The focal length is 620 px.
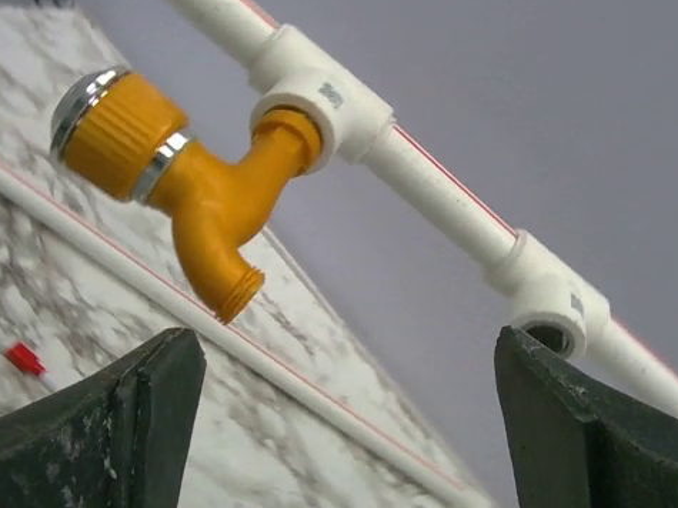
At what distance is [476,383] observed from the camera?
758 mm

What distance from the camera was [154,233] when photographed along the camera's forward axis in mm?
711

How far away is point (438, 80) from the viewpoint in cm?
67.3

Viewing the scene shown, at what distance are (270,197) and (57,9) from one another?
0.80 meters

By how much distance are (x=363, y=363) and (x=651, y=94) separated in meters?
0.45

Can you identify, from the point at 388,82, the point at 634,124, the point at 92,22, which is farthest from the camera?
the point at 92,22

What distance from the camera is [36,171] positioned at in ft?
2.16

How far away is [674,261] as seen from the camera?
60.2cm

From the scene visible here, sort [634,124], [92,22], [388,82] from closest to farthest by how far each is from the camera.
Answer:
[634,124]
[388,82]
[92,22]

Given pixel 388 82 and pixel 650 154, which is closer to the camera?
pixel 650 154

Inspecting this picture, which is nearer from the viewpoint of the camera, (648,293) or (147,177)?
(147,177)

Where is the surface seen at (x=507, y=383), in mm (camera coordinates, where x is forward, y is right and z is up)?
(134, 37, -28)

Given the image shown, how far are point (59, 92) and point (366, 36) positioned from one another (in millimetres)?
373

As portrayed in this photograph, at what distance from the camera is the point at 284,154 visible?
237 mm

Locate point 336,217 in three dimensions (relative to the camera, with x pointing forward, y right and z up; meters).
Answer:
(0.794, -0.003, 0.046)

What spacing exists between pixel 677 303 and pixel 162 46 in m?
0.72

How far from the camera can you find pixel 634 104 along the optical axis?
57.6cm

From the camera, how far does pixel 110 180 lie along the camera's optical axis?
0.20m

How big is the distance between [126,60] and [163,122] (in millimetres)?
778

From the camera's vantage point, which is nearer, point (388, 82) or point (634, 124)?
point (634, 124)

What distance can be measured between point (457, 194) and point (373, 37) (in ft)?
1.51

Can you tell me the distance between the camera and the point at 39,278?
585 mm

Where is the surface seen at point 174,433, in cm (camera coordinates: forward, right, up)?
(12.9, -3.4, -3.7)
